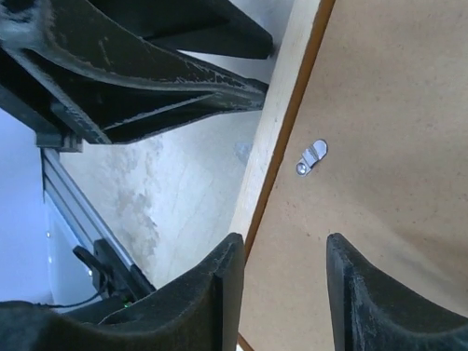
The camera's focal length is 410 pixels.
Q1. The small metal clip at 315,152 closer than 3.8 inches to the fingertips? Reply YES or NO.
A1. YES

